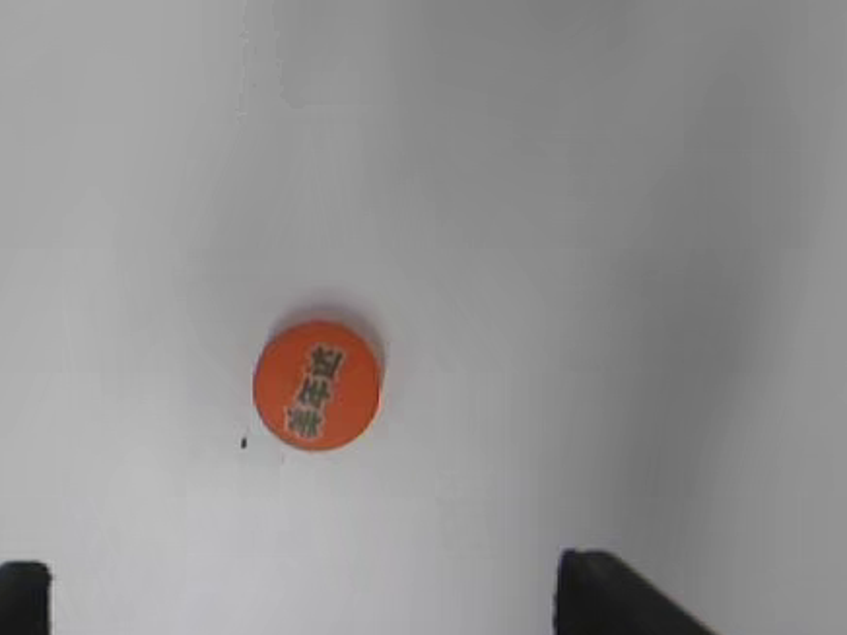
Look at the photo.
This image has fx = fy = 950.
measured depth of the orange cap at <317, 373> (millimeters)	204
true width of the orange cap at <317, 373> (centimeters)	2.8
